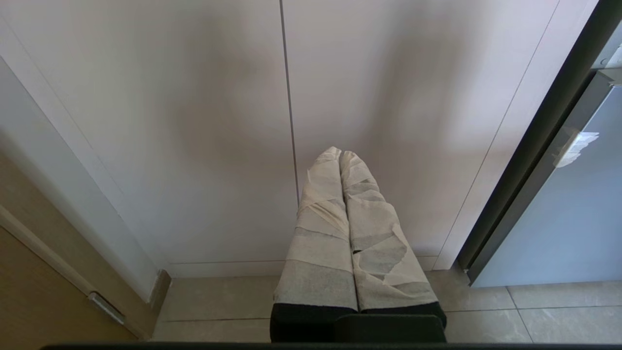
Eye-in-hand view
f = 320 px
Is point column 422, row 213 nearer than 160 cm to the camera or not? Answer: yes
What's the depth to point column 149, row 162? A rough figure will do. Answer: I'd estimate 72 cm.
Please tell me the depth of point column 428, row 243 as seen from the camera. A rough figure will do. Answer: About 101 cm from the camera.
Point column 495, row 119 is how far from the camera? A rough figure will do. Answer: It's roughly 68 cm from the lens.
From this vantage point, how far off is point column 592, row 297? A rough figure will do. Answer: It's roughly 106 cm from the lens.
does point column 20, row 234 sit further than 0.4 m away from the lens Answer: yes
